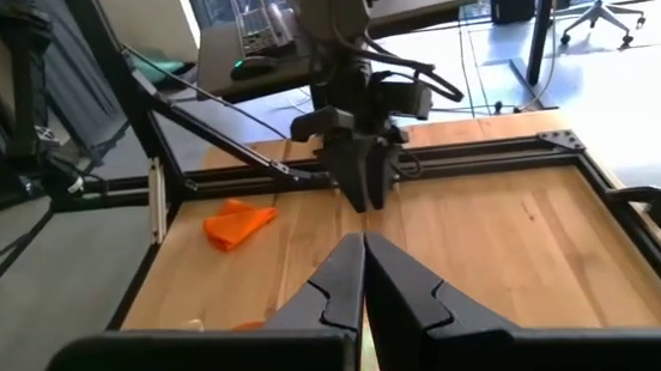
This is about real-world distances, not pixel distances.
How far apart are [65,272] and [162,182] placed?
1.528 metres

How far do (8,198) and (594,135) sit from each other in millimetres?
3469

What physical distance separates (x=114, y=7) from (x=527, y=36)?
3432mm

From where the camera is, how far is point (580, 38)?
2.959m

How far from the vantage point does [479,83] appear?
266.0 cm

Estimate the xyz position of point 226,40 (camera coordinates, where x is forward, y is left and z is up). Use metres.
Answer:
(1.286, 0.346, 0.486)

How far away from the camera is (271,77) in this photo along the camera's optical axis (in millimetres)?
1029

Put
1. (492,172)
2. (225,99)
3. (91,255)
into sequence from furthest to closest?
(91,255) → (225,99) → (492,172)

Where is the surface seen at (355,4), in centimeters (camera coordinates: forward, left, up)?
(35.4, -2.3, 16.7)

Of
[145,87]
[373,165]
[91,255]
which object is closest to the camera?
[373,165]

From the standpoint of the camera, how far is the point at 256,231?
664mm

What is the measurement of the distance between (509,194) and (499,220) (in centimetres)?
6.6

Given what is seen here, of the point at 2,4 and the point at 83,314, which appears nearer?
the point at 2,4

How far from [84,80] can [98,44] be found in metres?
2.630

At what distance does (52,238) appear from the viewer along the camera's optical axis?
2042 millimetres

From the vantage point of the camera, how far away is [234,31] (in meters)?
1.345

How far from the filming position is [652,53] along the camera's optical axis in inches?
103.28

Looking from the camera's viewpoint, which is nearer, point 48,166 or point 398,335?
point 398,335

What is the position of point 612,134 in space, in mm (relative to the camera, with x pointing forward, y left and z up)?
(2039, -1497, 270)

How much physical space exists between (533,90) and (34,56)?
2.595m

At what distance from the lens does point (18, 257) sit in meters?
1.955

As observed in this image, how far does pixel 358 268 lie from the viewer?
0.080 m

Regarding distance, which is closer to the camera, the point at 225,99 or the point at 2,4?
the point at 2,4
